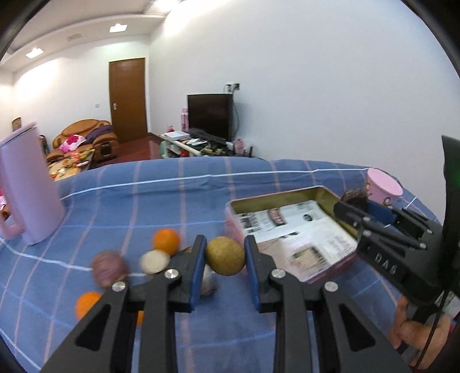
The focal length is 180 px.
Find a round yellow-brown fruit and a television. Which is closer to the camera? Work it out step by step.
Round yellow-brown fruit: at (226, 258), depth ≈ 10.1 cm
Television: at (210, 112), depth ≈ 160.2 cm
Depths: 10.1 < 160.2
Answer: round yellow-brown fruit
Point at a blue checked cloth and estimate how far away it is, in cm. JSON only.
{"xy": [115, 205], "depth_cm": 28.6}
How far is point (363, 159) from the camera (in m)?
0.809
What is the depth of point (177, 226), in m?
0.266
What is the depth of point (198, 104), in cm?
169.0
